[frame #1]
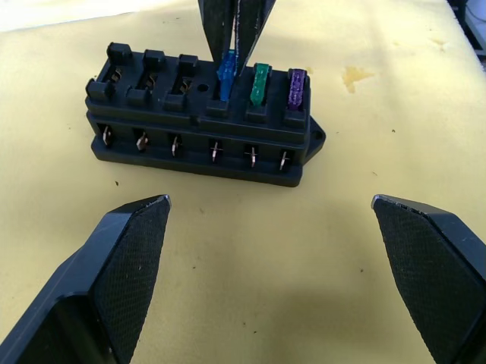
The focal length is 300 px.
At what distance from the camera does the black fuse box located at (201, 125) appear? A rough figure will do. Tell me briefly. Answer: I'd say 12 centimeters.
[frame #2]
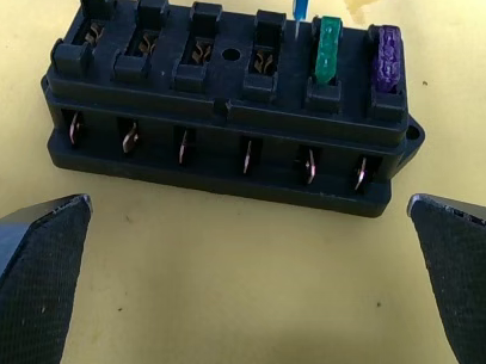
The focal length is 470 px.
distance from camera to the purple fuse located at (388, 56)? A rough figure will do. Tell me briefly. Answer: 12 centimeters from the camera.
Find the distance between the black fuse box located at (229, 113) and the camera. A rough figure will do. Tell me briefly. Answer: Around 12 centimeters.
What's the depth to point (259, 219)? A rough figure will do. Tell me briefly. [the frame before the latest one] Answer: That's 12 centimeters.
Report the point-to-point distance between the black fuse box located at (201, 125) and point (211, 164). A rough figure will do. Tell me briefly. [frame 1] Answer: Estimated: 2 centimeters.
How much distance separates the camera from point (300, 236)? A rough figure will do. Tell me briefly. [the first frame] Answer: Approximately 11 centimeters.
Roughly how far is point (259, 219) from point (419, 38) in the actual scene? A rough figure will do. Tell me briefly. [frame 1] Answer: Around 16 centimeters, point to point.
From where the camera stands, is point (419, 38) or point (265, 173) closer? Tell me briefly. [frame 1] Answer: Closer: point (265, 173)
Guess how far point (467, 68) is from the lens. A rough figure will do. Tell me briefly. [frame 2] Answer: Depth: 16 centimeters.
